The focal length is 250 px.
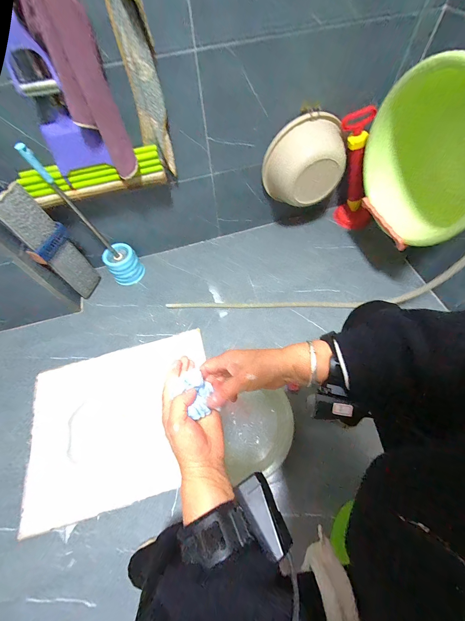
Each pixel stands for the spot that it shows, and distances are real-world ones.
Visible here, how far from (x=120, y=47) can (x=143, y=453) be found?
993 mm

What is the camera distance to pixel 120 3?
0.46 meters

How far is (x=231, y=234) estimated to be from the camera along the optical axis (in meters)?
1.05

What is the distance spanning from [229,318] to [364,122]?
2.383 feet

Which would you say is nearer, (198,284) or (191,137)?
(191,137)

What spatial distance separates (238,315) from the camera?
880 millimetres

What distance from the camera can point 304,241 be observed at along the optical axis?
1021mm

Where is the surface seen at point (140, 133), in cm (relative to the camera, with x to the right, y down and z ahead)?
(-24.8, -47.8, 67.3)

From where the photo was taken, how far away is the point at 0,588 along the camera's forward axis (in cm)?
57.9

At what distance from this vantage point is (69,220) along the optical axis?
0.81 metres

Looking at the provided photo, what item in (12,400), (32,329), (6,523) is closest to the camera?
(6,523)

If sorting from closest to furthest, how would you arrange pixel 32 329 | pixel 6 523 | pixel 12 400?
pixel 6 523, pixel 12 400, pixel 32 329

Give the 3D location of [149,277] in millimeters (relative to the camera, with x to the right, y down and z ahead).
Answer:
(-331, -131, 989)

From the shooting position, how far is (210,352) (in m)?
0.84

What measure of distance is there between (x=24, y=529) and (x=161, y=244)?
3.085 ft

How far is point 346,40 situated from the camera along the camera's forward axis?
0.74 metres

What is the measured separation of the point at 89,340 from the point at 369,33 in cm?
127.9

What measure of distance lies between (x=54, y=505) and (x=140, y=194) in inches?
37.73

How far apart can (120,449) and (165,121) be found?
0.93 m

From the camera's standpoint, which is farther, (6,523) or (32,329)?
(32,329)

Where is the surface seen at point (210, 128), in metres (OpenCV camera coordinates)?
(-0.064, -0.524, 0.720)

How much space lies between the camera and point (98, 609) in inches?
22.22

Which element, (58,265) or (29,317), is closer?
(58,265)
